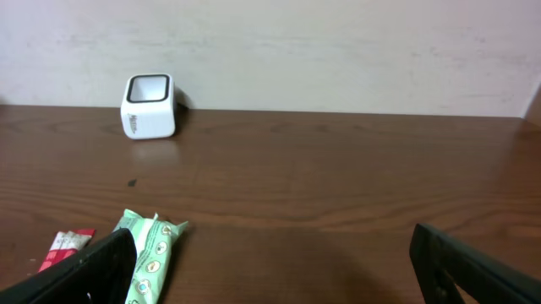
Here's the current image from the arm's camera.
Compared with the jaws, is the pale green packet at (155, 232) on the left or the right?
Left
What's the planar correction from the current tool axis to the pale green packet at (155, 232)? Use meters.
0.110 meters left, then 0.111 meters down
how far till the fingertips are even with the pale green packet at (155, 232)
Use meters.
0.135 meters
